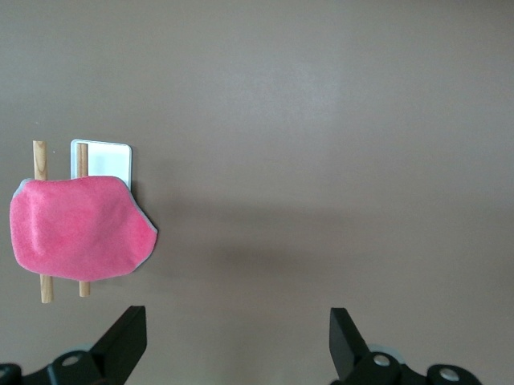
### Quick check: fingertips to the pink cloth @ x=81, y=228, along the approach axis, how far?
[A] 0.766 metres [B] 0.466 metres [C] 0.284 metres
[C] 0.284 metres

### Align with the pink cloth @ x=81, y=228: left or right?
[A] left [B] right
[A] left

